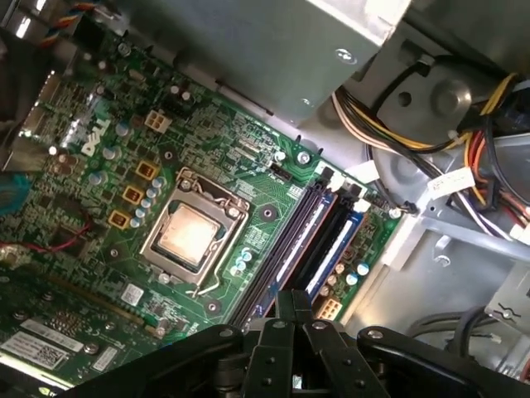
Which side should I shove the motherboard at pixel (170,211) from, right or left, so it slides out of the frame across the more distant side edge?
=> Left
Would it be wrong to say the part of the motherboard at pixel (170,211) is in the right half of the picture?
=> Yes
